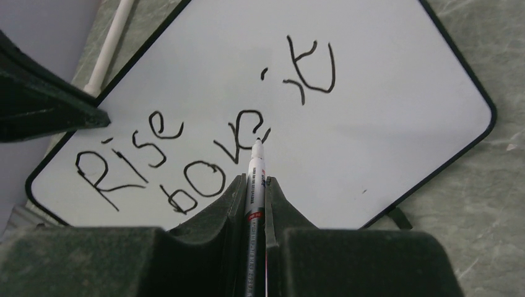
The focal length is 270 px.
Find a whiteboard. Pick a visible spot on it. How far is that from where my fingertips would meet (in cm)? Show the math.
Where the fingertips would meet: pixel (257, 181), depth ≈ 14.9 cm
Whiteboard: pixel (332, 77), depth ≈ 25.8 cm
Forward = object depth − fingertip depth = 25.8 − 14.9 = 10.9 cm
Right of the fingertips ≈ 6.8 cm
Down from the fingertips ≈ -8.6 cm
Distance = √(forward² + right² + down²) = √(10.9² + 6.8² + (-8.6)²) = 15.5 cm
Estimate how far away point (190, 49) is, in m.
0.250
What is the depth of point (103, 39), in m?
0.689
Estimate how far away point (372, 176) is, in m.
0.291
